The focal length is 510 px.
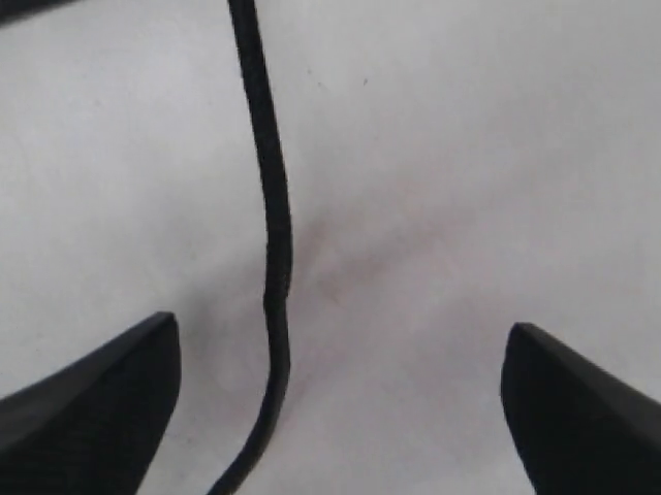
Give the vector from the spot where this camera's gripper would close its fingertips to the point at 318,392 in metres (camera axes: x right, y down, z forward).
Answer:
(-0.005, 0.025, 0.060)

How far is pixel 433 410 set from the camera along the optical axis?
188mm

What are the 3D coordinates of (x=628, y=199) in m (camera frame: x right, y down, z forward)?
(0.103, -0.009, 0.177)

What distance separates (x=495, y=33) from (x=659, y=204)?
3.35 inches

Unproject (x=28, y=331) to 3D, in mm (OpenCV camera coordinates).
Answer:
(-95, 33, 162)

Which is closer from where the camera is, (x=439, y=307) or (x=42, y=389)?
(x=42, y=389)

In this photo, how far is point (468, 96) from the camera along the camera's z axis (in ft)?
0.528

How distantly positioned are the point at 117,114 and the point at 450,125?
0.101 metres

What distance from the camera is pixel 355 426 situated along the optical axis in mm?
185

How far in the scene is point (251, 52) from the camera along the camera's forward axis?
150mm

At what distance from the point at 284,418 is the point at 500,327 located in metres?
0.083

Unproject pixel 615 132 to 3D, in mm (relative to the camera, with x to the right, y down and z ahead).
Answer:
(94, -31, 170)

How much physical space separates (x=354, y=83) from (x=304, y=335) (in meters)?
0.085

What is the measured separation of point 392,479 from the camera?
19.2 centimetres

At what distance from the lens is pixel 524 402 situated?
4.28 inches

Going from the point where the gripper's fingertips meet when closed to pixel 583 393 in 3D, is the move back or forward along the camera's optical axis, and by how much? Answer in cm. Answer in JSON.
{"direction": "back", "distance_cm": 3.3}

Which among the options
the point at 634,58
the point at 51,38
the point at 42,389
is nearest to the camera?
the point at 42,389

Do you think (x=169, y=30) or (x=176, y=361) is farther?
(x=169, y=30)

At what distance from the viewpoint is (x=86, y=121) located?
149 millimetres

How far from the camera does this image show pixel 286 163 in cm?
15.9

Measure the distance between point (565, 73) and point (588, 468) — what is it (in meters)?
0.122

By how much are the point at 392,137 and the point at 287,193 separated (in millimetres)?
38

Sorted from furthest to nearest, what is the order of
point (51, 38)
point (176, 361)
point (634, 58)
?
point (634, 58) → point (51, 38) → point (176, 361)

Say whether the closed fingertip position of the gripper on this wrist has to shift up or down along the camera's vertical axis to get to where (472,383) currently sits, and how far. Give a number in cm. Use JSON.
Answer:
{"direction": "down", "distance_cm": 2.4}

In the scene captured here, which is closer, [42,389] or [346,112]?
[42,389]

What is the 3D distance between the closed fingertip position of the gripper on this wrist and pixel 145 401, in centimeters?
4.2

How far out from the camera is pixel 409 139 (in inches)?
6.38
